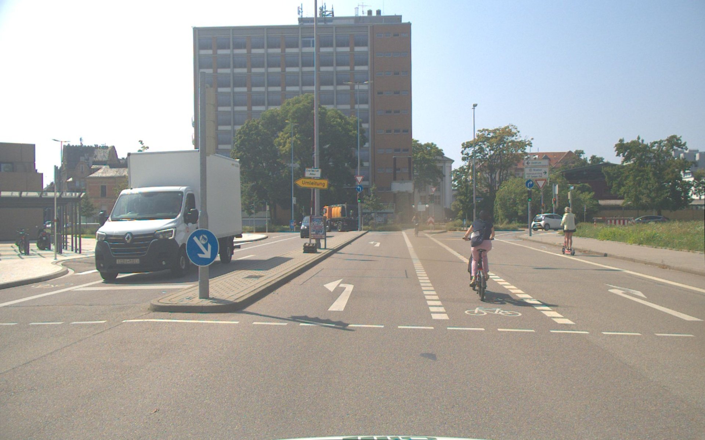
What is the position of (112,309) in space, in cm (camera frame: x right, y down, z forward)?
(-408, 148, 986)

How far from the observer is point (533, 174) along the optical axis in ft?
138

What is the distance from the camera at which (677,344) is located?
287 inches

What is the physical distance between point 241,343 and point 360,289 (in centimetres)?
542

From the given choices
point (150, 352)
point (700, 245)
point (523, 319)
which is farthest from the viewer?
point (700, 245)

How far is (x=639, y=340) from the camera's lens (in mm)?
7570

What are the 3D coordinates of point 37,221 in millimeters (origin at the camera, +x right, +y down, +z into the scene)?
(-22869, 332, 42221)

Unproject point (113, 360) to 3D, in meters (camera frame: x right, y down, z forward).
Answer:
(-2.59, 1.45, 6.28)

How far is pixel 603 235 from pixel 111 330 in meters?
30.2

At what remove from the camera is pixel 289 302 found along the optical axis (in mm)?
10430

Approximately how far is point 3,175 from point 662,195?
224 feet

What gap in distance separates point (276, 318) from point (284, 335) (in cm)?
120

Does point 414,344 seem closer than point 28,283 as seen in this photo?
Yes

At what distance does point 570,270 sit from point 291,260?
8.14m

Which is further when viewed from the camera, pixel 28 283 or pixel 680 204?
pixel 680 204

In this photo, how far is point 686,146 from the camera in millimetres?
77902

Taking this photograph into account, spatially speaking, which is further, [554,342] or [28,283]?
[28,283]

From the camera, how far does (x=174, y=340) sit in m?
7.27

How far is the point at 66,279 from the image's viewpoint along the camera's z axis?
1506 centimetres

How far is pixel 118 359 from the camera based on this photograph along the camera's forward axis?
6273 mm

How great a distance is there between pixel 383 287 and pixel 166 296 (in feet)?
14.5

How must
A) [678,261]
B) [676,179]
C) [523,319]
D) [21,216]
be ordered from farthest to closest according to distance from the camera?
1. [676,179]
2. [21,216]
3. [678,261]
4. [523,319]

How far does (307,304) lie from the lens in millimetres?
10125
